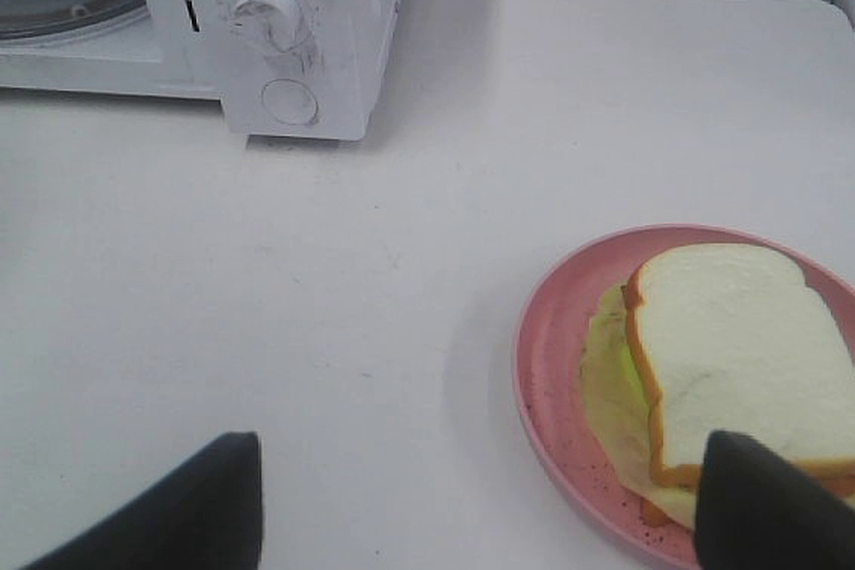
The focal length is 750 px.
To be aimed dead at the flush round button at (290, 100), I should move in my camera view up.
In the photo, the plate at (559, 310) is found to the right of the gripper.
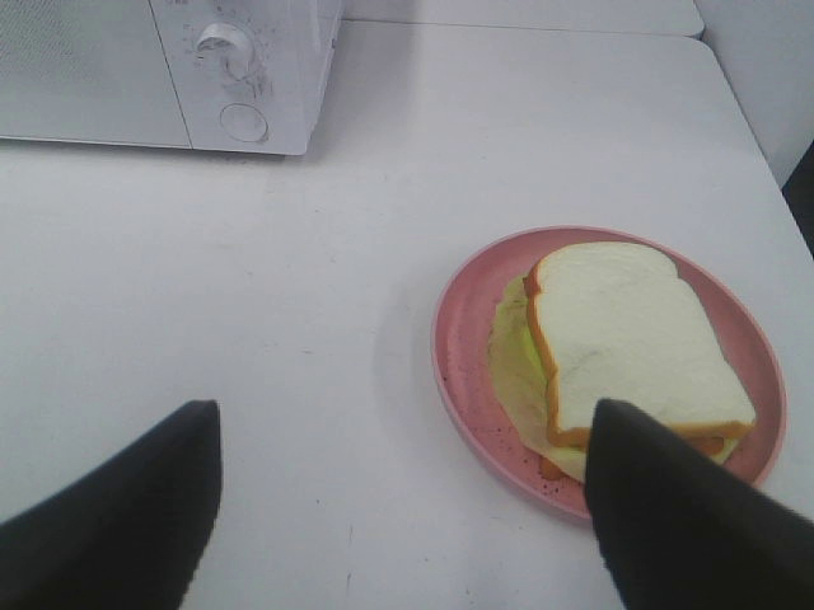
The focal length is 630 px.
In the photo, the round pink plate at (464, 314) is found to the right of the gripper.
